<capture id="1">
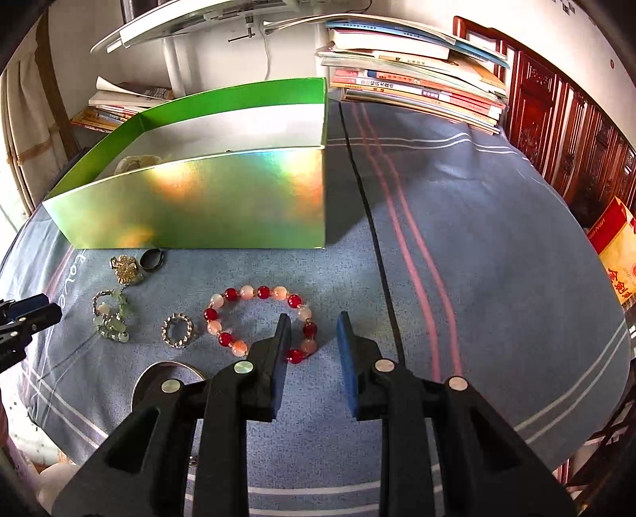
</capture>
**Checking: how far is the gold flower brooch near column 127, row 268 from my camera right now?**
Its depth is about 14.6 cm.

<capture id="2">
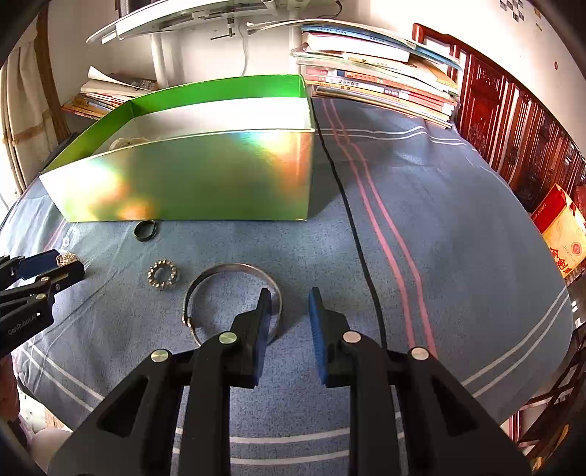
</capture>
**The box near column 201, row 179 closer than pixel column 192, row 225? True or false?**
True.

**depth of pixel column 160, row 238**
16.0 cm from the camera.

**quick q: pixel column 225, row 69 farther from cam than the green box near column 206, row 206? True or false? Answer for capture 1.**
True.

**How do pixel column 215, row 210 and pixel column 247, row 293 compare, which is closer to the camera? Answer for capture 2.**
It looks like pixel column 247, row 293 is nearer.

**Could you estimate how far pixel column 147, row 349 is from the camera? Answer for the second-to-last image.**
12.0 cm or so.

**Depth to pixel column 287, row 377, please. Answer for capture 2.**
Approximately 10.1 cm.

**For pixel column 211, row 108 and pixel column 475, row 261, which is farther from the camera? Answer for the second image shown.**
Pixel column 211, row 108 is further away.

